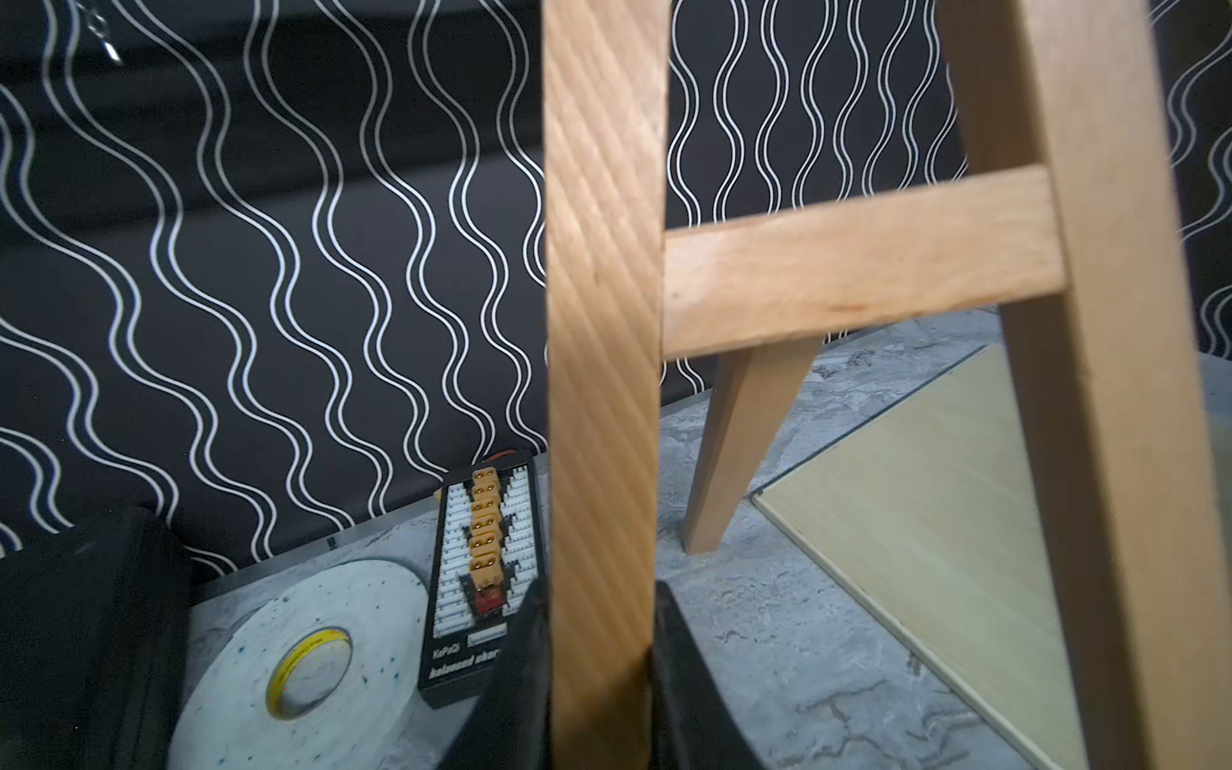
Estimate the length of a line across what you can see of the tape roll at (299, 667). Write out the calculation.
Physical size: about 11.5 cm
Edge pixels: (210, 665), (418, 665)
Size in pixels = 418 - 210 = 208 px
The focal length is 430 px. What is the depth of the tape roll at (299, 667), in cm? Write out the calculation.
Depth = focal length * physical size / size in pixels = 430 * 11.5 / 208 = 23.8 cm
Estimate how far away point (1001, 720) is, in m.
0.186
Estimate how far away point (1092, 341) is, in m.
0.074
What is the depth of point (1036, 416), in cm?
8.6
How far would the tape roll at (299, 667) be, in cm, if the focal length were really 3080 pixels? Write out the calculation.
Depth = focal length * physical size / size in pixels = 3080 * 11.5 / 208 = 170.3 cm
